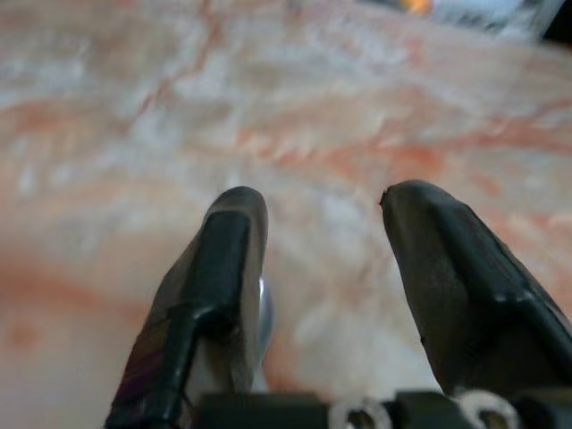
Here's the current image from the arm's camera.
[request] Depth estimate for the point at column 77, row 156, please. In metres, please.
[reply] ~0.261 meters
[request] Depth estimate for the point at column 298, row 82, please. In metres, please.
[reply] ~0.407 meters
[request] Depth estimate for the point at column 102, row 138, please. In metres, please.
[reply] ~0.279 meters
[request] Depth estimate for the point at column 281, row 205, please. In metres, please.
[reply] ~0.247 meters
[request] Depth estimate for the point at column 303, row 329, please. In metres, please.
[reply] ~0.178 meters
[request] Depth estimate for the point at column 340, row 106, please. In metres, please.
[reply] ~0.377 meters
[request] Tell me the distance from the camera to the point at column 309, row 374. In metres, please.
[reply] ~0.162 meters
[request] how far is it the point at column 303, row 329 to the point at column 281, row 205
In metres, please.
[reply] ~0.094 meters
